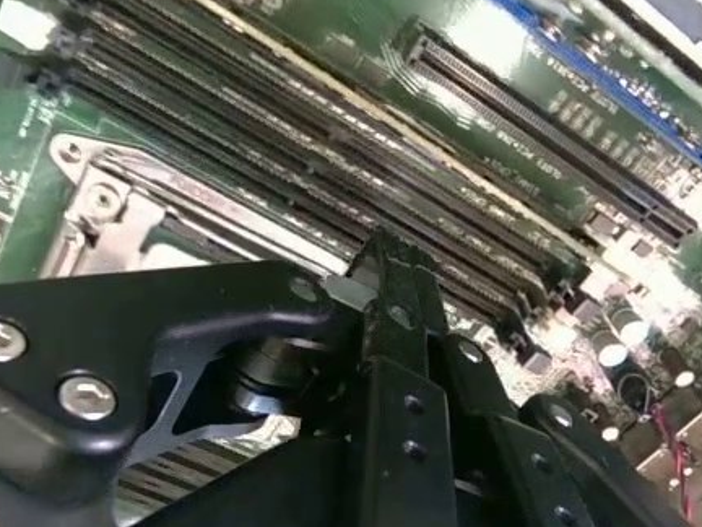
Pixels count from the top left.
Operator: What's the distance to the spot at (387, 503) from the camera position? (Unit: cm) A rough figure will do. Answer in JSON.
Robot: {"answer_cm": 7}
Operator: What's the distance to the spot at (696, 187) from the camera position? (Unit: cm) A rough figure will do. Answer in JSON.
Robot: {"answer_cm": 18}
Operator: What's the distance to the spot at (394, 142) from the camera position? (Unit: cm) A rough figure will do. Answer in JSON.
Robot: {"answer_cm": 16}
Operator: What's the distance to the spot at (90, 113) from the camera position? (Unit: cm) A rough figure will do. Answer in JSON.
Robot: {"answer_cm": 16}
